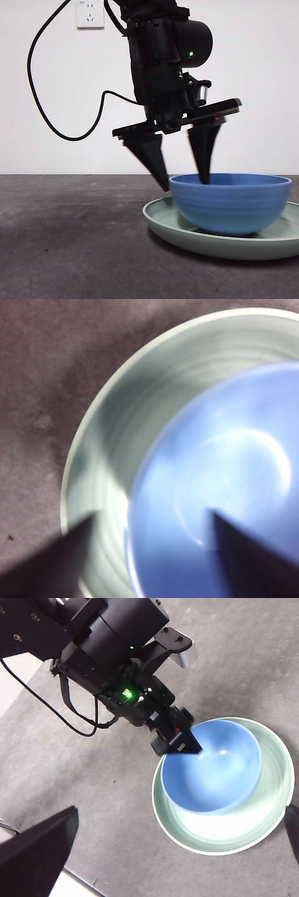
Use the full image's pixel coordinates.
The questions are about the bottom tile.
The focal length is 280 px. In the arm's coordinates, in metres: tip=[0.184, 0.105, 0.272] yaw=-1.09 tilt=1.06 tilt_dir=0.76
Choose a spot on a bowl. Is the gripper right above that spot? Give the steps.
Bowl: at (217, 766)
Going straight down, the gripper lands at: (284, 895)
Offset right in the image ≈ -0.056 m
Offset up in the image ≈ 0.169 m
Image right, in the arm's axes = (cos(yaw), sin(yaw)) = (cos(-1.09), sin(-1.09)) = (0.462, -0.887)
Image up, in the arm's axes = (-sin(yaw), cos(yaw)) = (0.887, 0.462)
Move = offset right × image right + offset up × image up = -0.056 × (0.462, -0.887) + 0.169 × (0.887, 0.462) = (0.124, 0.128) m
Goal = tip + move = (0.184, 0.105) + (0.124, 0.128) = (0.308, 0.233) m
Distance to move = √(0.124² + 0.128²) = 0.178 m
Lined up (within 0.02 m)? 0.178 ≥ 0.02, so no
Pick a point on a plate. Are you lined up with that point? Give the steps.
Plate: at (269, 797)
Going straight down, the gripper lands at: (284, 895)
Offset right in the image ≈ 0.007 m (measured parallel to the ground, though from here the point appears left of the landing spot)
Offset up in the image ≈ 0.110 m
Image right, in the arm's axes = (cos(yaw), sin(yaw)) = (cos(-1.09), sin(-1.09)) = (0.462, -0.887)
Image up, in the arm's axes = (-sin(yaw), cos(yaw)) = (0.887, 0.462)
Move = offset right × image right + offset up × image up = 0.007 × (0.462, -0.887) + 0.110 × (0.887, 0.462) = (0.101, 0.045) m
Goal = tip + move = (0.184, 0.105) + (0.101, 0.045) = (0.285, 0.150) m
Distance to move = √(0.101² + 0.045²) = 0.111 m
Lined up (within 0.02 m)? 0.111 ≥ 0.02, so no
